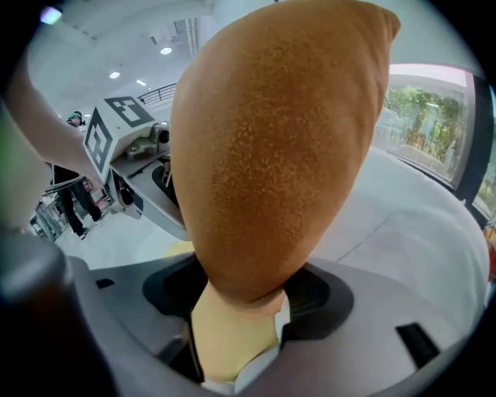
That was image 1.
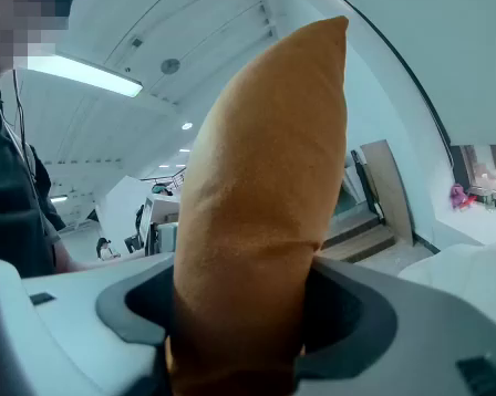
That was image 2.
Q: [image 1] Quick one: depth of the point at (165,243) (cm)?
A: 37.3
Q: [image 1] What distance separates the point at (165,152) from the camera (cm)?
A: 12.8
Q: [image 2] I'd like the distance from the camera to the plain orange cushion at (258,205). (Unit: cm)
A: 7.3
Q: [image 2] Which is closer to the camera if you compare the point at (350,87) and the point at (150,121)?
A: point at (350,87)
